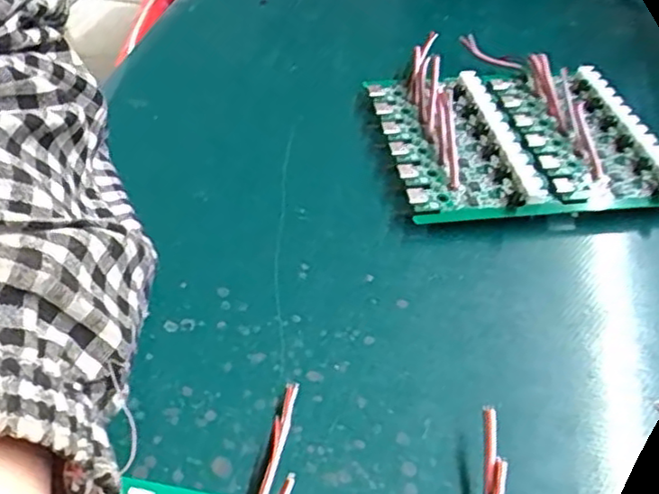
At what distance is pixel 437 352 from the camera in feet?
0.770

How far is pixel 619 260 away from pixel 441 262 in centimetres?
6.9

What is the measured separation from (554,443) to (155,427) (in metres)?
0.125

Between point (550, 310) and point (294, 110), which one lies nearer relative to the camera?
point (550, 310)

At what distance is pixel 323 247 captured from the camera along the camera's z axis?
27.0 centimetres

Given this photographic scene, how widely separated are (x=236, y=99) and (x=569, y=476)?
0.235m

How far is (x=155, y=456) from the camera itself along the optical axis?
201 mm

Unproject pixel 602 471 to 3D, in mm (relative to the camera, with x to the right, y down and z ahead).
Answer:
(82, 68, 206)

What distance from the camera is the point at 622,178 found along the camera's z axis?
0.945 ft

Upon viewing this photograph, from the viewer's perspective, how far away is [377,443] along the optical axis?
0.209 metres

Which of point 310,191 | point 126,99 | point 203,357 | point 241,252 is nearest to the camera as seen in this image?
point 203,357

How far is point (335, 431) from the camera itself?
0.692 feet

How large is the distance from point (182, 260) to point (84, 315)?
0.271 ft

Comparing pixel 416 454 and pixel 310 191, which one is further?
pixel 310 191

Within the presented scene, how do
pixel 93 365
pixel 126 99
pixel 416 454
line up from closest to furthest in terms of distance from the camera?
1. pixel 93 365
2. pixel 416 454
3. pixel 126 99

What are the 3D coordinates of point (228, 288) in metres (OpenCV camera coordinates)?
(-0.038, 0.016, 0.249)

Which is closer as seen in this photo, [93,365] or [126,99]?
[93,365]

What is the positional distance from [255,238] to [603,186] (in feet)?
0.478

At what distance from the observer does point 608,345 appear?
237 mm

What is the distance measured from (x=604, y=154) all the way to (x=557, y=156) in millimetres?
20

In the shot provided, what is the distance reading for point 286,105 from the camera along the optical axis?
0.343m

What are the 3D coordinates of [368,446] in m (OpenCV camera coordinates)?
(0.012, 0.062, 0.208)

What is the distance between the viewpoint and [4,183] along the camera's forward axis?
195 mm
